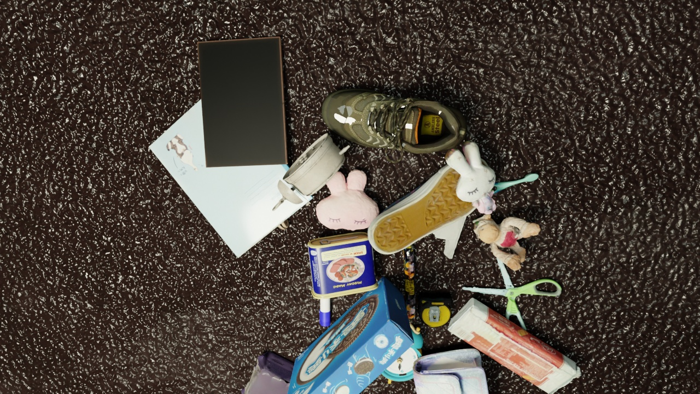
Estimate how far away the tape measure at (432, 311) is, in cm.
89.6
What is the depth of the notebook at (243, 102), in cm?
84.2
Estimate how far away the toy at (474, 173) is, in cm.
78.6
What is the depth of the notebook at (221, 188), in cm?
87.2
